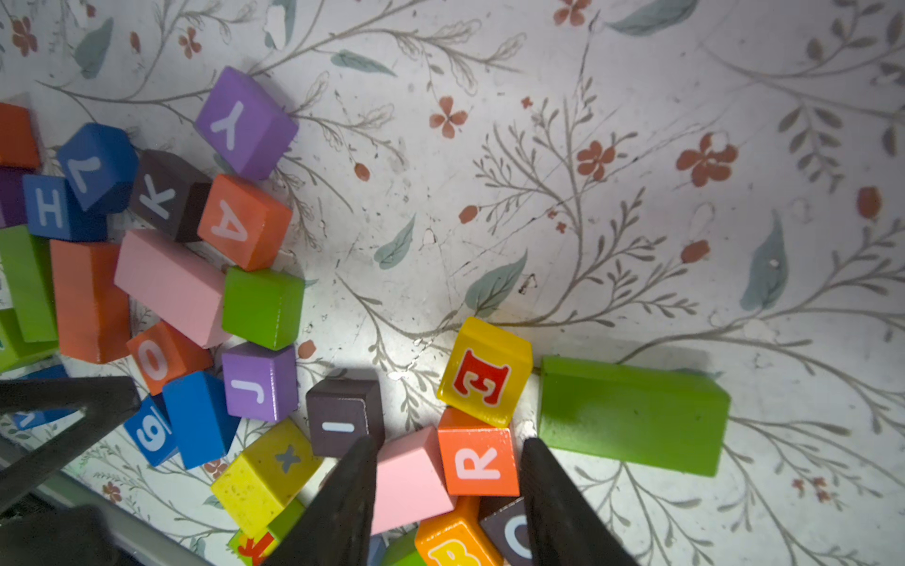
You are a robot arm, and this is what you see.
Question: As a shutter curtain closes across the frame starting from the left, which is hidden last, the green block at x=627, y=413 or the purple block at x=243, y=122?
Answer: The green block

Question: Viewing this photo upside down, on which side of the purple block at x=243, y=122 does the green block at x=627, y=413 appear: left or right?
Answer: Left

